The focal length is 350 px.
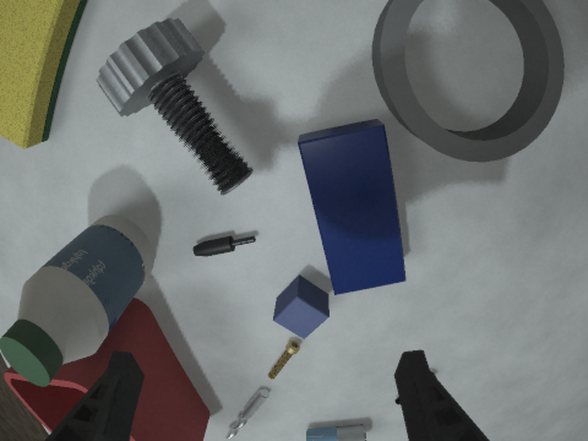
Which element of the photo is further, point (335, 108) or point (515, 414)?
point (515, 414)

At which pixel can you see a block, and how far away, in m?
(354, 205), 0.164 m

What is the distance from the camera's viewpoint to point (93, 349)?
0.14m

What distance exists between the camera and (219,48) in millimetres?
157

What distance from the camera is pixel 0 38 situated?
13.2 centimetres

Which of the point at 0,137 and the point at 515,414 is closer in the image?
the point at 0,137

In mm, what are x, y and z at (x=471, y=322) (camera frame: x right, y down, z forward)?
(124, 72, 218)

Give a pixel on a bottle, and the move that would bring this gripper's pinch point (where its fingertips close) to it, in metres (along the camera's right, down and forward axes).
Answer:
(77,298), offset (-0.089, -0.013, 0.030)

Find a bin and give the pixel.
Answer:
(162, 390)

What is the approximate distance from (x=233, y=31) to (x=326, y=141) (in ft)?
0.24

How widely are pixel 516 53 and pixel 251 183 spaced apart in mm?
162

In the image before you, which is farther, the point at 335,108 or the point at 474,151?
the point at 335,108

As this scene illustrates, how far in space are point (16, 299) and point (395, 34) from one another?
34.9cm

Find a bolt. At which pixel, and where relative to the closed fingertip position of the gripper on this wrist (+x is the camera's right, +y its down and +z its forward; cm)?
(161,82), offset (-4.8, -10.7, 2.9)

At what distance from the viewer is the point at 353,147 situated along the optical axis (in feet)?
0.50

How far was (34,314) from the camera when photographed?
0.401 feet

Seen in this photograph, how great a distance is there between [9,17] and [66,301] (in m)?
0.16

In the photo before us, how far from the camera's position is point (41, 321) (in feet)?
0.40

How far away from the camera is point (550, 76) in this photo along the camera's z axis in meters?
0.13

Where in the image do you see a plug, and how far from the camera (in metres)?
(219,245), 0.193 metres

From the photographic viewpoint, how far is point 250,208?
7.56 inches

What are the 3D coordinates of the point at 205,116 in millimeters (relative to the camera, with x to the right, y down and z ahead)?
(-40, -46, 148)
